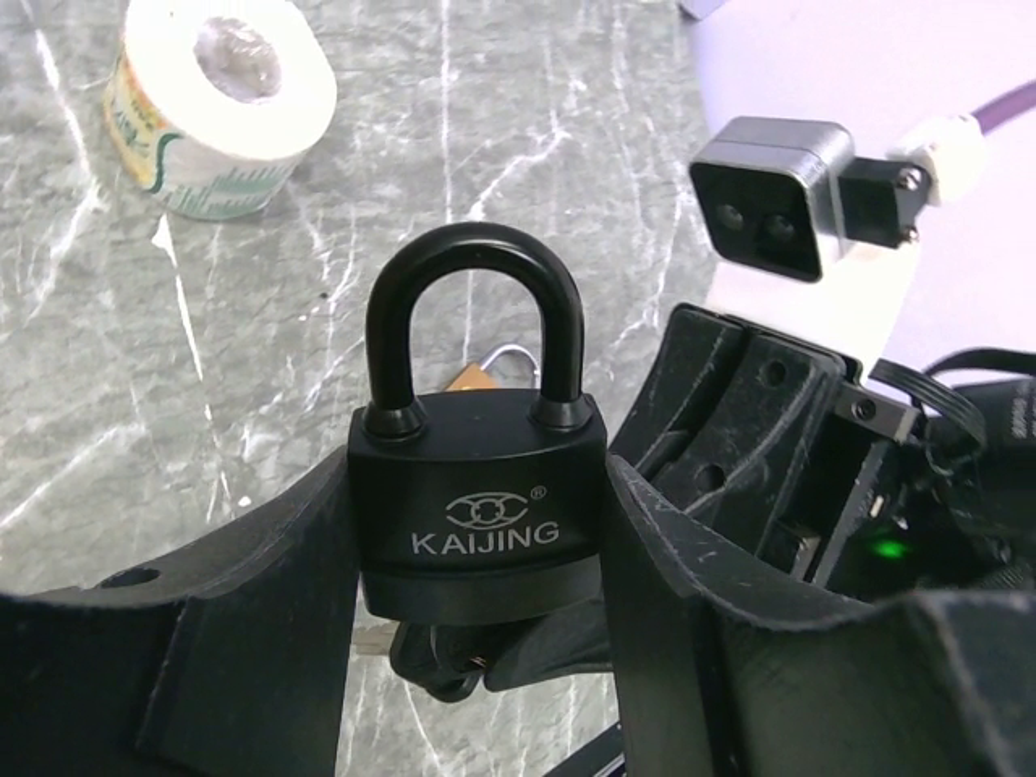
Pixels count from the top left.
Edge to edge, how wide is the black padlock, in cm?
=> 5.2
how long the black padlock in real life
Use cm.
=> 8.1
